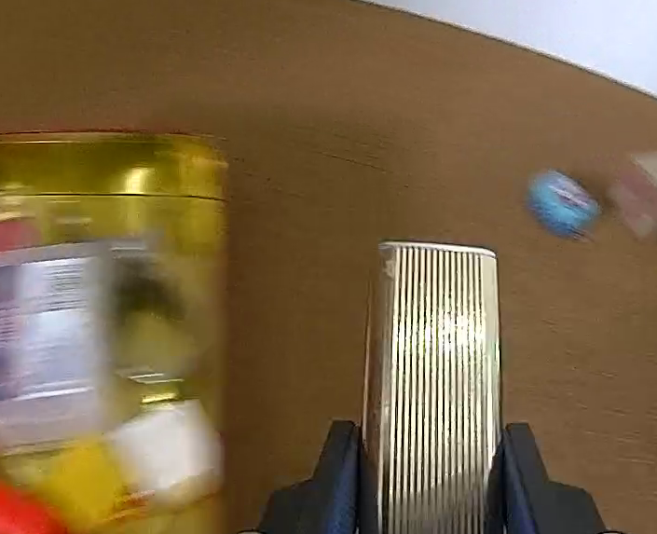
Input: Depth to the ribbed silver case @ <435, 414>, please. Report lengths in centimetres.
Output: Approximately 10.8 centimeters.
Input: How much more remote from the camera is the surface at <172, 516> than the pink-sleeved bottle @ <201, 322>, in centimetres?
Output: I'd need a view that shows the pink-sleeved bottle, and this one doesn't.
